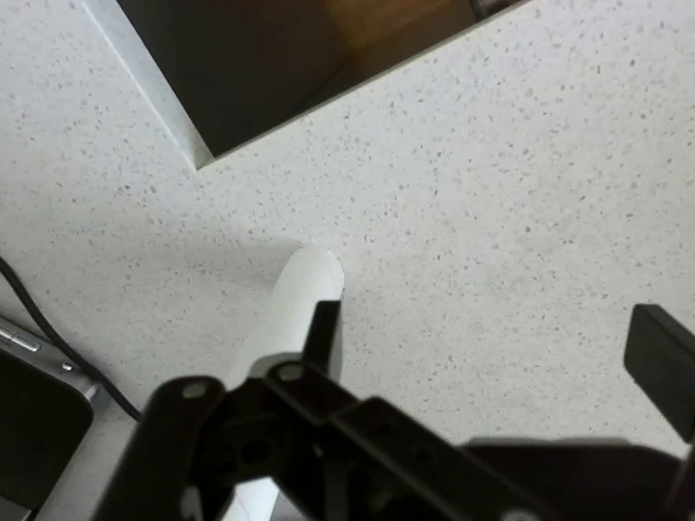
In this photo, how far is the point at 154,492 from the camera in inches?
3.28

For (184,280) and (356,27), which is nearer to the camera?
(184,280)

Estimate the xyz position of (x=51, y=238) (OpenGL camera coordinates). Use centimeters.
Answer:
(-22.5, 1.7, -42.3)

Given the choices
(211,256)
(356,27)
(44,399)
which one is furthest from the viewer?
(356,27)

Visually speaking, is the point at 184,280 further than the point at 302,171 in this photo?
Yes

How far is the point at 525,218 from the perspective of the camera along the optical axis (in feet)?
1.15

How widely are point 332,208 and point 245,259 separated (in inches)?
3.19

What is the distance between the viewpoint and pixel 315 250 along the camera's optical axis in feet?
1.26

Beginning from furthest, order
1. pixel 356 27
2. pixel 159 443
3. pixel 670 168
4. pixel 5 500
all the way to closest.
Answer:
pixel 356 27 → pixel 5 500 → pixel 670 168 → pixel 159 443

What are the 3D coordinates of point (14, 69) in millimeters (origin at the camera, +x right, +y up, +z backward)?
(-218, 125, -365)

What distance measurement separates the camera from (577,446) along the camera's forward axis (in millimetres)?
93

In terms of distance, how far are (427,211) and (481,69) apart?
9.7 centimetres

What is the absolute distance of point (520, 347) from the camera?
0.40m

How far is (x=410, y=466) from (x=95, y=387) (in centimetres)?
44.6

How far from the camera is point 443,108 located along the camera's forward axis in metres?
0.33

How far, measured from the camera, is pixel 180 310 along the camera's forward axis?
1.429 feet

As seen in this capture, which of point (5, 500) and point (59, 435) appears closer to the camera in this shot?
point (59, 435)

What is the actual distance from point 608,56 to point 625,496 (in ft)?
0.95

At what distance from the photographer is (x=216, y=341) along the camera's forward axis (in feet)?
1.46

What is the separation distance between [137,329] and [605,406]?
0.39 metres

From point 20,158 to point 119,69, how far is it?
4.23 inches

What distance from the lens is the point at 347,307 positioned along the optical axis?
0.41m

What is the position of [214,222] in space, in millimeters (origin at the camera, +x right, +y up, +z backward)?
(-96, 28, -392)
